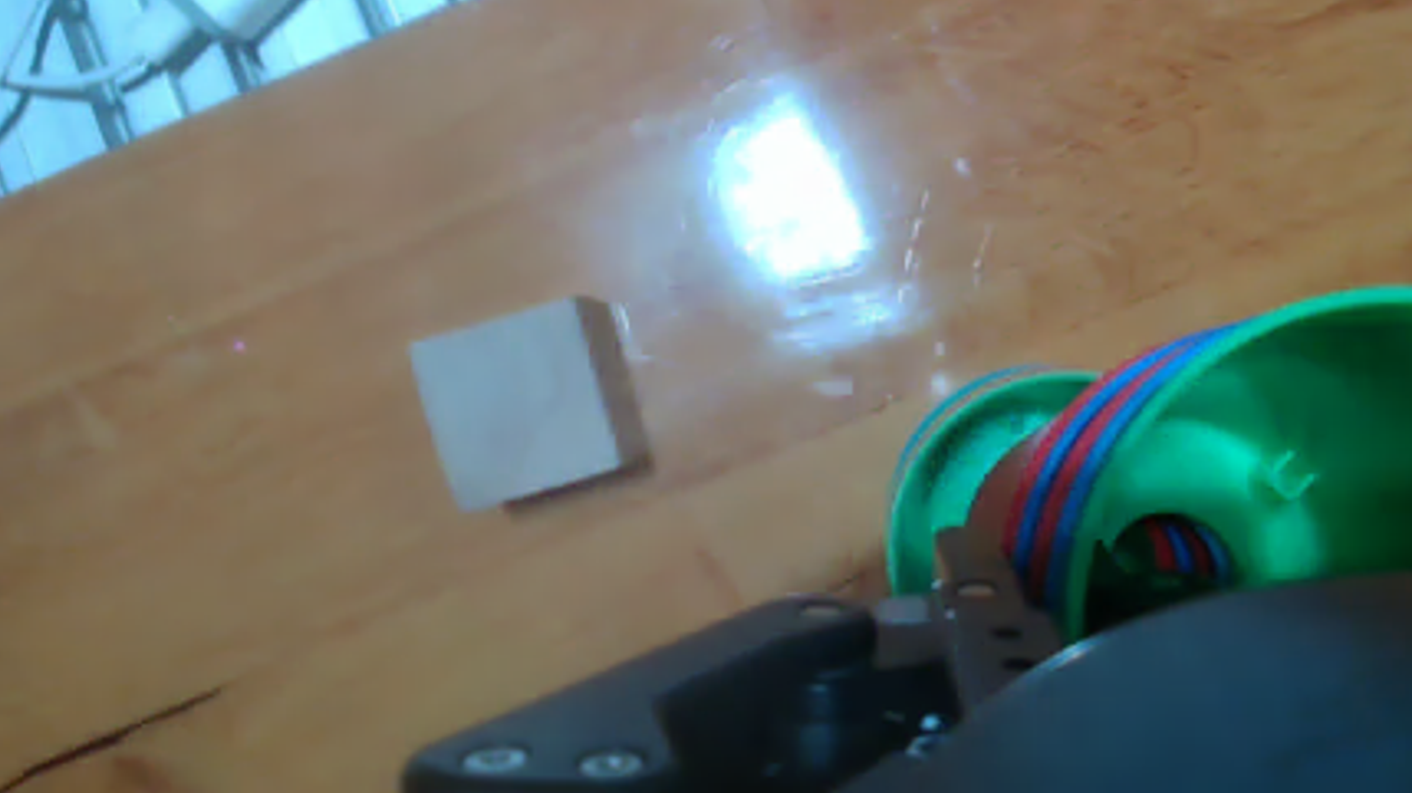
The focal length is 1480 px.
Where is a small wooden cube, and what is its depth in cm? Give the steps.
Pixel: (524, 376)
Edges: (433, 428), (626, 375)
Span in pixels = sqrt((626 - 433)^2 + (428 - 375)^2) = 200 px
Real span ≈ 5.6 cm
Distance from the camera = focal length * real span / span in pixels = 1480 * 5.6 / 200 = 41.4 cm
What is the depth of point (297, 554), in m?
0.452
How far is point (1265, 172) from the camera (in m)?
0.442
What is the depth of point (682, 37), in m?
0.458
